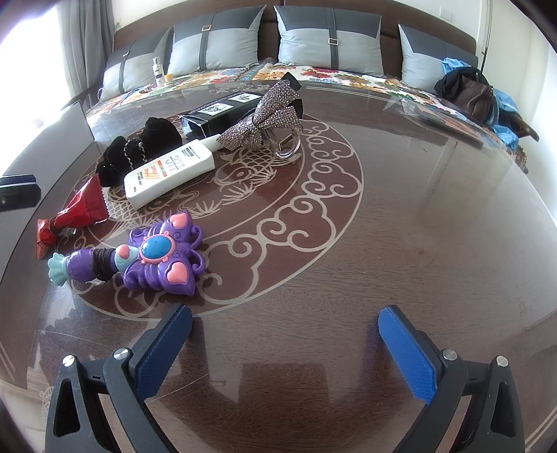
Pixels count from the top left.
**Question:** Estimate depth: the wand located at (x=154, y=258). Report lengths in centimetres.
**Answer:** 11.1 centimeters

**Question:** Looking at this photo, is the point at (x=314, y=279) farther from the camera than the small bottle located at (x=158, y=71)? Return a boolean.
**Answer:** false

**Question:** Is the point at (x=171, y=209) more than 8 centimeters from where the picture was taken? Return a boolean.
**Answer:** true

**Question:** Who is nearer to the camera, the point at (x=220, y=73) or the point at (x=309, y=364)?
**Answer:** the point at (x=309, y=364)

**Question:** Given the point at (x=175, y=94) and the point at (x=114, y=268), return the one closer to the camera.
**Answer:** the point at (x=114, y=268)

**Question:** How far does the point at (x=409, y=277) lie from the point of view of this shot, in centimetres?
**Answer:** 12.3 centimeters

